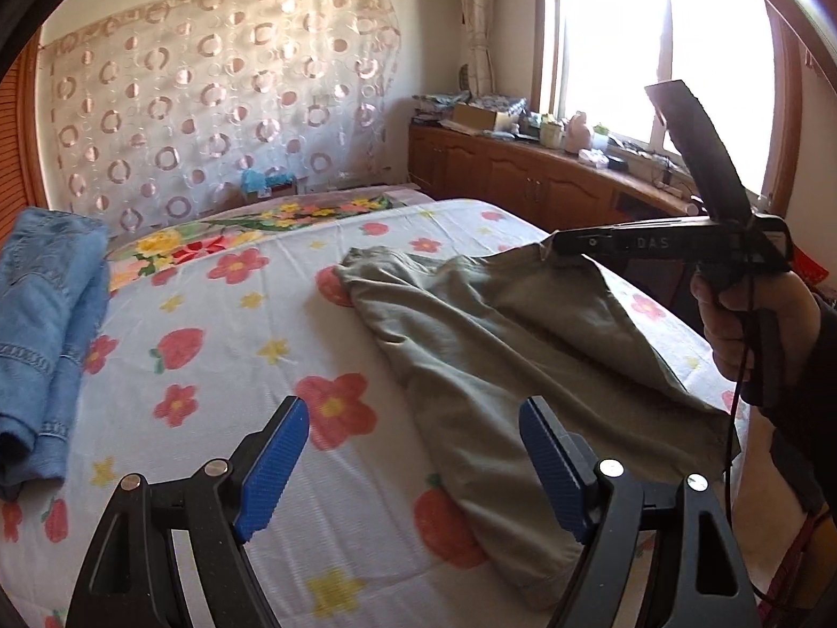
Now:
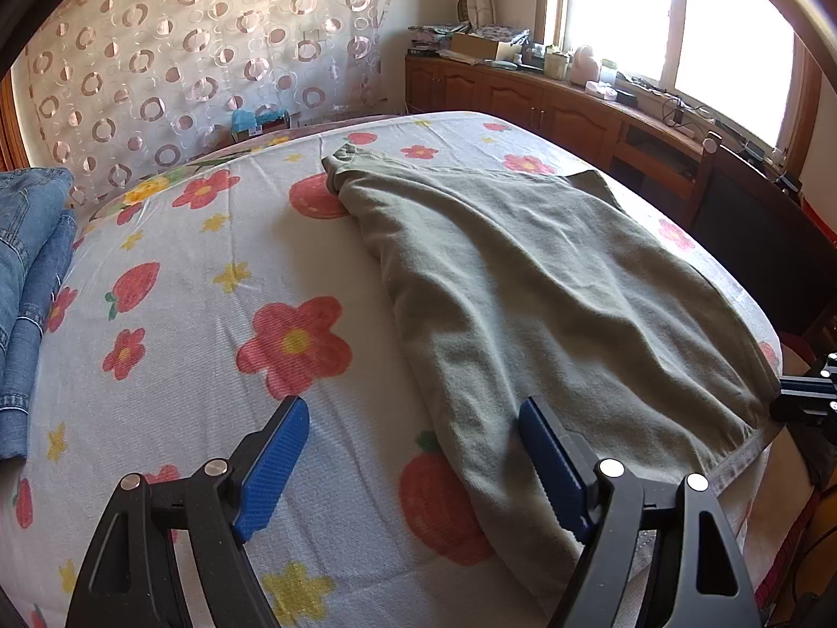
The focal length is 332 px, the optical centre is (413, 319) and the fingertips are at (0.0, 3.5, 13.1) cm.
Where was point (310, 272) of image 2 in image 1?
[341, 353]
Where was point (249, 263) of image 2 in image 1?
[287, 341]
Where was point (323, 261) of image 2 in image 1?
[350, 344]
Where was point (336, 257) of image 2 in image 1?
[361, 342]
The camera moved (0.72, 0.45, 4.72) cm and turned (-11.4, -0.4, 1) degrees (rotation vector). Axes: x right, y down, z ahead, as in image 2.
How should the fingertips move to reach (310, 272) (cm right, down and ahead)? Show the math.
Same point in image 1: (341, 353)
Lens distortion: small
Corrected for the turn = (341, 353) rotated by (11.4, 0.4, -1) degrees = (344, 288)
Parallax in x = 344 - 310 = 34 px
Pixels from centre = 344 - 413 = -69 px
Depth = (focal length × move right - pixels from centre × move ahead) / parallax = (332 × 0.72 - (-69) × 4.72) / 34 = (239.04 - (-325.68)) / 34 = 564.72 / 34 = 16.6 cm
Right of the camera ≈ -5.3 cm
Down from the camera ≈ -2.5 cm
From the fingertips = (right, down, depth) - fingertips = (-5.3, -2.5, 16.6) - (0.0, 3.5, 13.1) = (-5.3, -6.0, 3.5) cm
Would the fingertips close on that exact spot? no
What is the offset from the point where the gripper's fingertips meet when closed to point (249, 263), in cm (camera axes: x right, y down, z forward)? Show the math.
Same point in image 1: (287, 341)
Lens distortion: too large to triangulate
Estimated depth ≈ 16.8 cm
Right of the camera ≈ -9.2 cm
Down from the camera ≈ -3.1 cm
From the fingertips = (right, down, depth) - fingertips = (-9.2, -3.1, 16.8) - (0.0, 3.5, 13.1) = (-9.2, -6.6, 3.7) cm
Would the fingertips close on that exact spot? no
